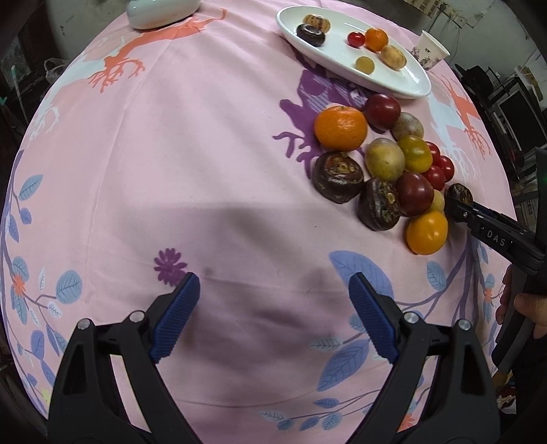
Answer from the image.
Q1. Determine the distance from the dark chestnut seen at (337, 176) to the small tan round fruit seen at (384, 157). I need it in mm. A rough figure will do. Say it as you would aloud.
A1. Fifty-two millimetres

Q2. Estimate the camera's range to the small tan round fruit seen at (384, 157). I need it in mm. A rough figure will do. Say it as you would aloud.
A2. One hundred fifty-six millimetres

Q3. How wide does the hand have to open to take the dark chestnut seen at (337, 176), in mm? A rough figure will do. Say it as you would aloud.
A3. Forty millimetres

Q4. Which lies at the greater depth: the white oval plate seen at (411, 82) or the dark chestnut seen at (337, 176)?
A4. The white oval plate

